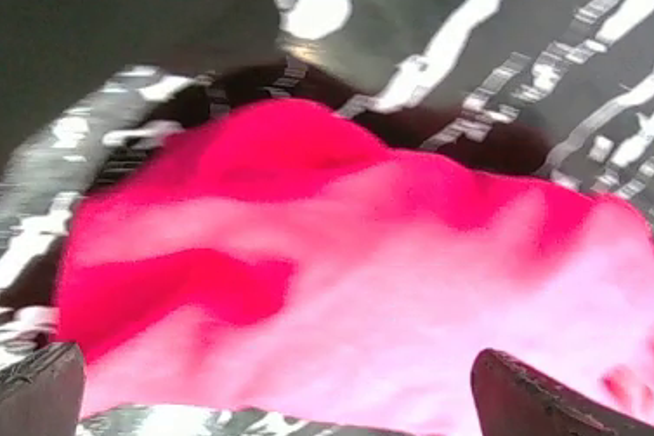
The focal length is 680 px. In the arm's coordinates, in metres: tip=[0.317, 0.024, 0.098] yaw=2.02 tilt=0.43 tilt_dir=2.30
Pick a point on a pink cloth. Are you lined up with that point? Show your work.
Pink cloth: at (294, 266)
Spot straight below the gripper: (198, 215)
Gap right in the picture ≈ 0.022 m
Gap up in the picture ≈ -0.014 m
Picture right, in the arm's axes = (cos(yaw), sin(yaw)) = (cos(2.02), sin(2.02)) = (-0.434, 0.901)
Picture up, in the arm's axes = (-sin(yaw), cos(yaw)) = (-0.901, -0.434)
Move = gap right * picture right + gap up * picture up = 0.022 * (-0.434, 0.901) + (-0.014) * (-0.901, -0.434) = (0.003, 0.026) m
Target = tip + move = (0.317, 0.024) + (0.003, 0.026) = (0.320, 0.050) m
Length of the move = sqrt(0.003^2 + 0.026^2) = 0.026 m
Lined up (within 0.02 m)? 0.026 >= 0.02, so no
